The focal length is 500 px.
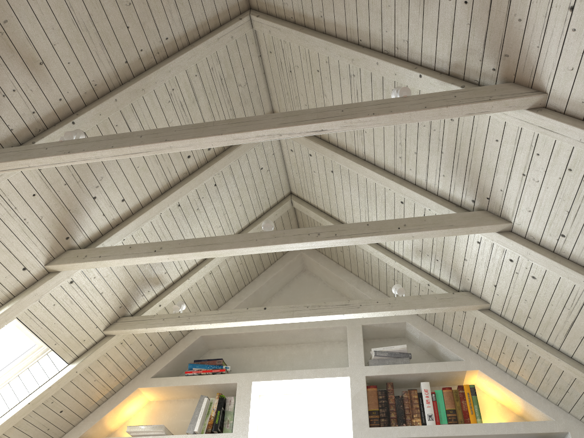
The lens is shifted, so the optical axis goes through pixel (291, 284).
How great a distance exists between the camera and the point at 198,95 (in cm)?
245

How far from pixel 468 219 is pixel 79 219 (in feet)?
5.80

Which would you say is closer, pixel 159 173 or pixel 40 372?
pixel 159 173

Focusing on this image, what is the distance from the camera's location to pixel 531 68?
158cm

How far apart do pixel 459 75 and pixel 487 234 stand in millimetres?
692

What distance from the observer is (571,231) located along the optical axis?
6.19ft

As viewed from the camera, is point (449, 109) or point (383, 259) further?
point (383, 259)

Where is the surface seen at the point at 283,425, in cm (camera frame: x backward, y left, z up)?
(-329, 6, -93)

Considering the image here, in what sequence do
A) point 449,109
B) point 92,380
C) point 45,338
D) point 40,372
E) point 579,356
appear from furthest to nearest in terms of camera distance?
1. point 92,380
2. point 40,372
3. point 45,338
4. point 579,356
5. point 449,109

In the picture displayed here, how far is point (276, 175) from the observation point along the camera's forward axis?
3.15 meters

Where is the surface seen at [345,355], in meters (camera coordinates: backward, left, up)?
(-3.34, -0.35, -0.47)

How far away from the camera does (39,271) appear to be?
2.37 metres

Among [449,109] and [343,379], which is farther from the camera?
[343,379]

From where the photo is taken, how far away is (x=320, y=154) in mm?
2786

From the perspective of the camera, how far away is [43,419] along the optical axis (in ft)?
9.52

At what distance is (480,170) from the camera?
2.02m

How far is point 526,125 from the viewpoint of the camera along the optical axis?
1.68 meters

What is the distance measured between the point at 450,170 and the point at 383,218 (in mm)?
650

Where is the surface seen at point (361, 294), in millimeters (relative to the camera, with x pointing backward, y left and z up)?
(-3399, -470, -70)

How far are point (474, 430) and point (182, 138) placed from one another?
2.12 meters

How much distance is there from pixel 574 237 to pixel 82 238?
2.15 m

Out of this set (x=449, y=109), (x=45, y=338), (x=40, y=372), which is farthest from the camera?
(x=40, y=372)

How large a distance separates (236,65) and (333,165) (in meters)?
0.71
